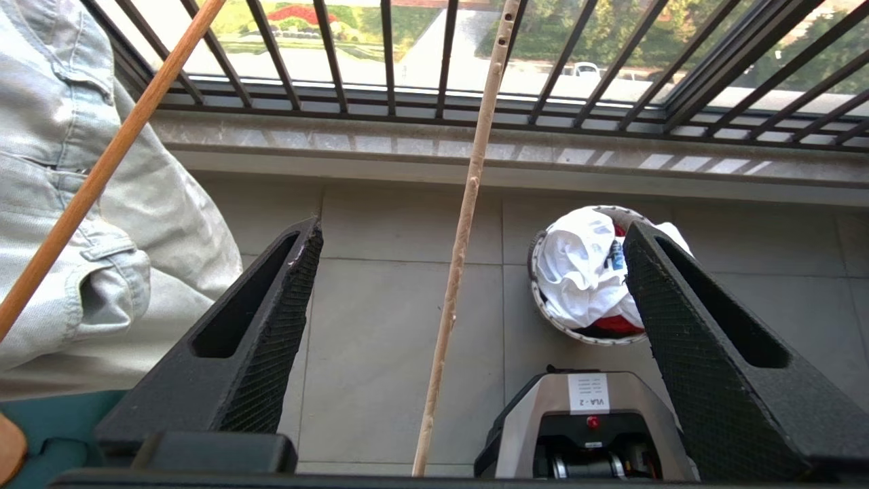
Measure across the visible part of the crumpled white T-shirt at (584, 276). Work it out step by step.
Real size ~ 26.2 cm
Endpoints: (570, 212), (594, 321)
Size in the image = sqrt((594 - 570)**2 + (321 - 212)**2) = 112 px
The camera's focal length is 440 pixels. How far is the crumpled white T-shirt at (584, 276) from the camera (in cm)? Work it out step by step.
Depth = focal length * real size / size in the image = 440 * 26.2 / 112 = 102.9 cm
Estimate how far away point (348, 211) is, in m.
1.412
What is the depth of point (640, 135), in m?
1.201
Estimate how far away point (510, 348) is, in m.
1.355
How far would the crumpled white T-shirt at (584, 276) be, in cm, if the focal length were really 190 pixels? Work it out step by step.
Depth = focal length * real size / size in the image = 190 * 26.2 / 112 = 44.4 cm
